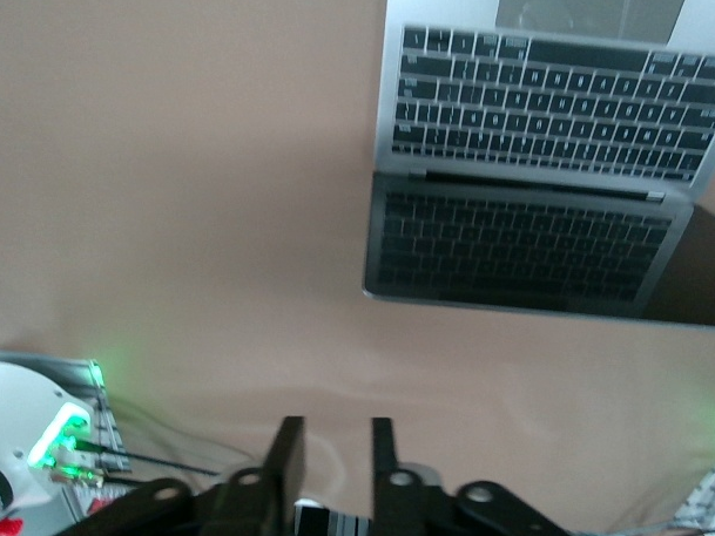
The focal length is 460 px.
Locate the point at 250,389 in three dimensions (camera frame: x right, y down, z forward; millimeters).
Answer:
(-133, 153, 568)

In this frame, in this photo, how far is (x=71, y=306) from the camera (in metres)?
0.517

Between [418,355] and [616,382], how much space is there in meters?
0.242

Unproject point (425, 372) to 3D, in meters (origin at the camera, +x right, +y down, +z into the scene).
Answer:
(0.081, 0.124, 0.538)

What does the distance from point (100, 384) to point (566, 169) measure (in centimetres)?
59.2

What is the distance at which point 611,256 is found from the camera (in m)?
0.307

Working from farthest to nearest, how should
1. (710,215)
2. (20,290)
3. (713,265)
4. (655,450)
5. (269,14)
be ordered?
(655,450)
(20,290)
(710,215)
(269,14)
(713,265)

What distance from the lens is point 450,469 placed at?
62.9 cm

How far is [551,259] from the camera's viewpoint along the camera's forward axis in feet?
0.960

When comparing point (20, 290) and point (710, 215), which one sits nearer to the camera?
point (710, 215)

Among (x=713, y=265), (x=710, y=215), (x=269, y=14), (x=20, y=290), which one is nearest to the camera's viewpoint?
(x=713, y=265)

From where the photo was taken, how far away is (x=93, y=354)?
0.553 meters

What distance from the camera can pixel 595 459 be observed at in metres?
0.607

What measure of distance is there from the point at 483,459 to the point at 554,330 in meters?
0.230

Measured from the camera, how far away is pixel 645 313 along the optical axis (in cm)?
24.5

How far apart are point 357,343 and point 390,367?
2.08 inches

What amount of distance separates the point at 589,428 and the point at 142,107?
2.051 feet

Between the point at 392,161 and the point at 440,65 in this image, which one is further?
the point at 392,161

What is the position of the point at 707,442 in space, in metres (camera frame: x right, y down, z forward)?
(0.459, 0.229, 0.581)

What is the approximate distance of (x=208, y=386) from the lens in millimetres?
569

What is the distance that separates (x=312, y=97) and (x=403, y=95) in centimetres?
7.7

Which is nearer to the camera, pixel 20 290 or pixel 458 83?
pixel 458 83

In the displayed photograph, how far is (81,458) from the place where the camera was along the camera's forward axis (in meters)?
0.632
